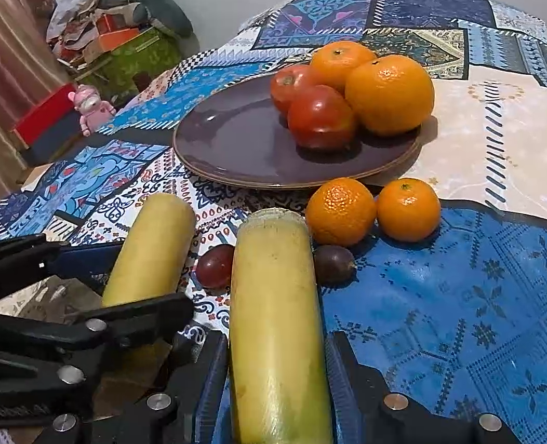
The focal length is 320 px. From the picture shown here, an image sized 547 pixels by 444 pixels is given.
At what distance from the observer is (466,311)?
124mm

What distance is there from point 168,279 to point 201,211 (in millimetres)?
65

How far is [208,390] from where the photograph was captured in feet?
0.26

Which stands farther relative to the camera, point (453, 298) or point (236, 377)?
point (453, 298)

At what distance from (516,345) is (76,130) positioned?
1209 millimetres

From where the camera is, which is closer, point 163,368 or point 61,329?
point 61,329

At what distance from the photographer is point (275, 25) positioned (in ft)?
1.74

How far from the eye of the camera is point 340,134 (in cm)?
19.9

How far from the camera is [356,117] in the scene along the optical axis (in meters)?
0.21

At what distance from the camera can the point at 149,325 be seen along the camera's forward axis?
0.11m

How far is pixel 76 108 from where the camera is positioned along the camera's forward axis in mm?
869

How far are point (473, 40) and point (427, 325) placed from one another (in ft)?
1.46

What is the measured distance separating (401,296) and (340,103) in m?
0.13

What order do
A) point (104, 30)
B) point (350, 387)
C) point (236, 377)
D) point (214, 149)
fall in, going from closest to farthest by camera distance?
point (350, 387), point (236, 377), point (214, 149), point (104, 30)

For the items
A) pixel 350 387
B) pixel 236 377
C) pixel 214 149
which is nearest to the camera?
pixel 350 387

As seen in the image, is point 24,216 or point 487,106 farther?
point 24,216

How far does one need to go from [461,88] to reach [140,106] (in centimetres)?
40.5

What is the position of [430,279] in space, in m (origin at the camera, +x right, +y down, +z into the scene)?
(0.076, 0.026, 0.140)

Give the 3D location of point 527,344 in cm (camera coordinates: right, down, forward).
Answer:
(11.6, 5.1, 10.4)

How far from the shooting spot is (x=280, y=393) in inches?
3.42

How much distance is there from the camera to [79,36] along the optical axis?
1.28 meters

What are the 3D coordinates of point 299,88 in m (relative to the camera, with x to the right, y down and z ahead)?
(0.019, -0.101, 0.226)

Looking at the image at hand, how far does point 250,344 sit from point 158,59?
1.71m
